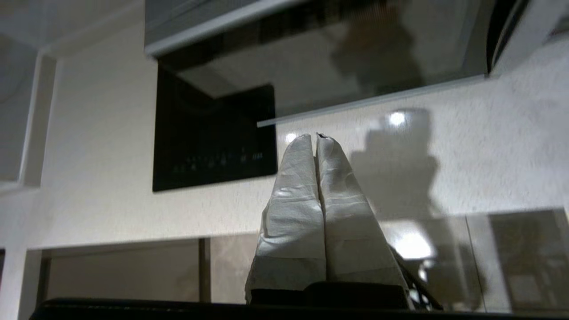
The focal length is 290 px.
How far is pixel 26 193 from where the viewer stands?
2.684ft

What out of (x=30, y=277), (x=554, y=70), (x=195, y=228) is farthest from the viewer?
(x=30, y=277)

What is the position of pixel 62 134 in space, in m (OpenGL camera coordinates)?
(-0.647, 0.076, -0.819)

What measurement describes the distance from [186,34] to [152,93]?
18.58 inches

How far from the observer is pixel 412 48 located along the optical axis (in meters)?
0.323

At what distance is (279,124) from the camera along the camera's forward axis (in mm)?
522

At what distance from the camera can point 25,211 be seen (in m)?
0.837

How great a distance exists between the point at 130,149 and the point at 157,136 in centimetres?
9.4

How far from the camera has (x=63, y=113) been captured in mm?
836

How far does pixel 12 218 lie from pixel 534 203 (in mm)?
1257

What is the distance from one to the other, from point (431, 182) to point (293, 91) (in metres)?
0.236

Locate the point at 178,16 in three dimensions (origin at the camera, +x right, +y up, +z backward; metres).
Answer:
(-0.102, 0.137, -0.269)

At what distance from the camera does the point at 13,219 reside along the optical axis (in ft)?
2.817

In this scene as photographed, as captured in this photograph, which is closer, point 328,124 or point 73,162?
point 328,124

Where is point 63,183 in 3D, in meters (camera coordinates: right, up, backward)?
(-0.613, -0.062, -0.779)

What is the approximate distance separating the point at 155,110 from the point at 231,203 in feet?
1.029

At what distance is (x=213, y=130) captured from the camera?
582 millimetres

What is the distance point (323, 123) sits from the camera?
0.486 m

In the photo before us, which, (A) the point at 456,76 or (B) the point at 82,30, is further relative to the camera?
(B) the point at 82,30

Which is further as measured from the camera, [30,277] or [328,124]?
[30,277]

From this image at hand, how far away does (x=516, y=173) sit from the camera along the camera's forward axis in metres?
0.366

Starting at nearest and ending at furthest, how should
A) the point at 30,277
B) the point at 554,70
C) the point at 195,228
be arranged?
the point at 554,70, the point at 195,228, the point at 30,277

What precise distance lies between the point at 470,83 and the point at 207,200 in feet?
1.601
